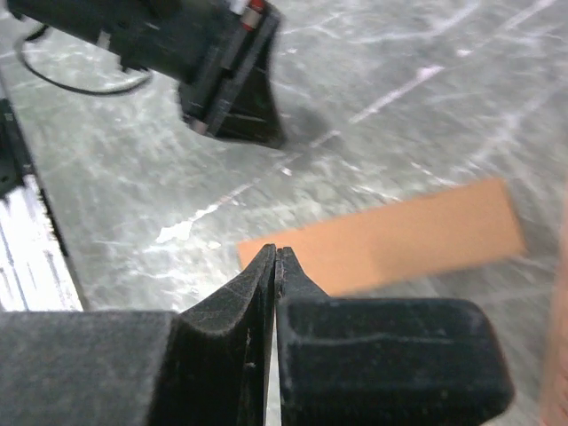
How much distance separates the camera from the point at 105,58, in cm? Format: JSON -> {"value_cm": 40.9}
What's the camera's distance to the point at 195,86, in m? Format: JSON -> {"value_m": 0.236}
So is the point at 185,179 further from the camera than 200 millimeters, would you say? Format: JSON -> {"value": true}
